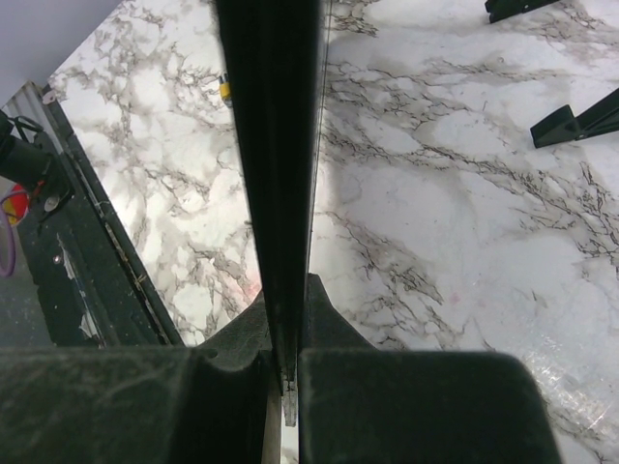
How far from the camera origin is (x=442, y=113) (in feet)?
1.170

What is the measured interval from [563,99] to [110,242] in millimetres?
514

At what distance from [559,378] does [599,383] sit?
0.022 metres

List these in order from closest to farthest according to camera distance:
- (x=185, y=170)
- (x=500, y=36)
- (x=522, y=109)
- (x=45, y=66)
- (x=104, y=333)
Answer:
(x=522, y=109), (x=500, y=36), (x=104, y=333), (x=185, y=170), (x=45, y=66)

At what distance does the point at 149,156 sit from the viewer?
512mm

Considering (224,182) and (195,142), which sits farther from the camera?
(195,142)

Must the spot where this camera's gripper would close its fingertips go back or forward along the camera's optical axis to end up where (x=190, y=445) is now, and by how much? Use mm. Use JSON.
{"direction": "back", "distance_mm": 113}

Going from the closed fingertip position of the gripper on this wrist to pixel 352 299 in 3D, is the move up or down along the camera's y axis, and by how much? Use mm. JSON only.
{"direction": "down", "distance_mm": 36}

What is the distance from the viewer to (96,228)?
50.2 centimetres

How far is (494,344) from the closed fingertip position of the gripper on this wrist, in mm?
195

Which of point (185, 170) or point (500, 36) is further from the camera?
point (185, 170)

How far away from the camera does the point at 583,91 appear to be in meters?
0.312

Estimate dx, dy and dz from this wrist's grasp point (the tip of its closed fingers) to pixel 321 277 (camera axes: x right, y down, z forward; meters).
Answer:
(0.015, 0.020, 0.197)

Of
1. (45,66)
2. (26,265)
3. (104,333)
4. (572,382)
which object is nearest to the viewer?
(572,382)

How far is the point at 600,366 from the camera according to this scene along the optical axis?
0.244m

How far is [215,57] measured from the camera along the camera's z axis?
533 millimetres

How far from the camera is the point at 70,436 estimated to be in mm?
30

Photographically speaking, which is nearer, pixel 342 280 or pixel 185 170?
pixel 342 280

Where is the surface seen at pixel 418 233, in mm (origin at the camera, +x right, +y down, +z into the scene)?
(91, -1, 325)

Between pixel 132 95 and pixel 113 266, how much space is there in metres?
0.285

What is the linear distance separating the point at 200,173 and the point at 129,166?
0.448 ft

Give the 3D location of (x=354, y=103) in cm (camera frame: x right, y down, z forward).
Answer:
(4.5, -13.8, 40.3)

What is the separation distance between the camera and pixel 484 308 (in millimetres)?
284

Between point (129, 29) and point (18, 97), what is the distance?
0.292 m

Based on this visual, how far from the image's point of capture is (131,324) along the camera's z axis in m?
0.419

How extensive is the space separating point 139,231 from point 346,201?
0.268 m

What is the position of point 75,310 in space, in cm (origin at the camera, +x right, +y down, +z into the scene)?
(-28.8, 9.3, 45.8)
